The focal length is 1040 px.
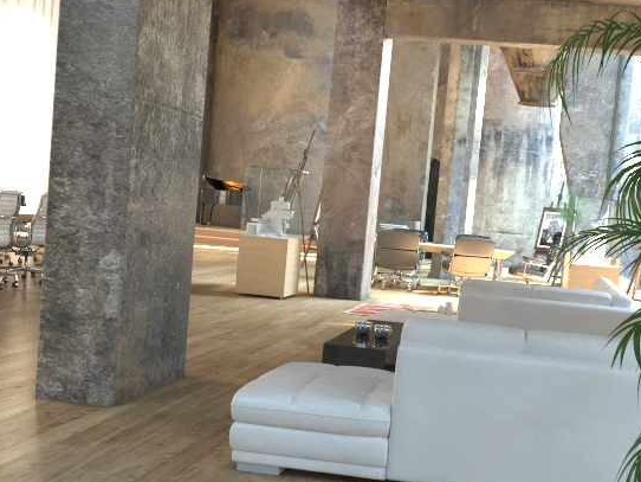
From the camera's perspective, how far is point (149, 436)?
16.3 ft

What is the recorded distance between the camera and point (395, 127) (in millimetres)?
19957

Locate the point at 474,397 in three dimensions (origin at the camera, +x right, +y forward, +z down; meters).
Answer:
(0.64, 4.22, 0.64)

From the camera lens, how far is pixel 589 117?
1872cm

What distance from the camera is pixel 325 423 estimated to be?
14.2ft

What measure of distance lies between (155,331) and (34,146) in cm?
1716

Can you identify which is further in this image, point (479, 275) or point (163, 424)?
point (479, 275)

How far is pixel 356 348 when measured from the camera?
5.98 m

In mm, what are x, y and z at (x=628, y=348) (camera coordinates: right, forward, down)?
(1273, 4207, 444)

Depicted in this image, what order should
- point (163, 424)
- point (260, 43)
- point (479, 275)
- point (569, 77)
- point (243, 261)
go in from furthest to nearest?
point (260, 43) > point (569, 77) > point (479, 275) > point (243, 261) > point (163, 424)

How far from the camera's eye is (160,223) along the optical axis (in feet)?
19.8

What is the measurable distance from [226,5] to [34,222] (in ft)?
58.1

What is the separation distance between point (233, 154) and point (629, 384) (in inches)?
948

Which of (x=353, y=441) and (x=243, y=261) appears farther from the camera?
(x=243, y=261)

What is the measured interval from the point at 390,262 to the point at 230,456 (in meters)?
10.6

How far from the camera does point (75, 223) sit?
5603mm

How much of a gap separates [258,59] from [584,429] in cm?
2394

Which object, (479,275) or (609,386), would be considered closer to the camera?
(609,386)

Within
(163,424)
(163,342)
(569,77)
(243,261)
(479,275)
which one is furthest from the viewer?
(569,77)

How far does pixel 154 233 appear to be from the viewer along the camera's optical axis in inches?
234

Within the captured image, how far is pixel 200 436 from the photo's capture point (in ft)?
16.5

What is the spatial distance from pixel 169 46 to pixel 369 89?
7272 mm

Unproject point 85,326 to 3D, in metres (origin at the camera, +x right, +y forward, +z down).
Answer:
(-1.24, 5.60, 0.46)
